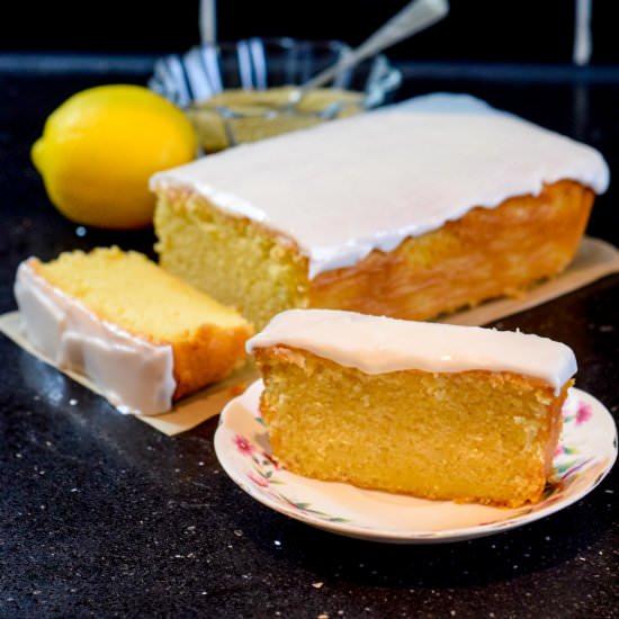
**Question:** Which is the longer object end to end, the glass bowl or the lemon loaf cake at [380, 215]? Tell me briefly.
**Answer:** The lemon loaf cake.

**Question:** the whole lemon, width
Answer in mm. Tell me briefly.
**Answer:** Looks like 63 millimeters.

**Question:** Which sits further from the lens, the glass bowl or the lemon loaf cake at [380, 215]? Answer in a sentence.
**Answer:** The glass bowl is deeper.

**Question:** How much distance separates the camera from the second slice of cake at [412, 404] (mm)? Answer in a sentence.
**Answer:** It's 610 millimeters away.

